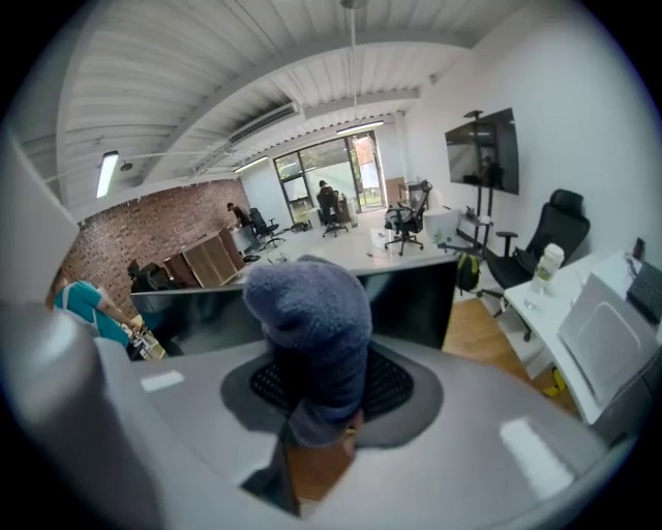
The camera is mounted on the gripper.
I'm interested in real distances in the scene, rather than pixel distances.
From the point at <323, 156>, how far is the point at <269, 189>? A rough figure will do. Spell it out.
Two hundred twelve centimetres
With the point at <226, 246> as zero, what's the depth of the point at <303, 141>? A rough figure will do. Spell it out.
One hundred thirty-two centimetres
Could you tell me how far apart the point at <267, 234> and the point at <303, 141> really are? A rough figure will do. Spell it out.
Two hundred ninety-four centimetres
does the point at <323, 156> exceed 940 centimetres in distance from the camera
No
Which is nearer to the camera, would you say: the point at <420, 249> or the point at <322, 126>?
The point at <420, 249>
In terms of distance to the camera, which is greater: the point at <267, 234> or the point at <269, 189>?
The point at <269, 189>
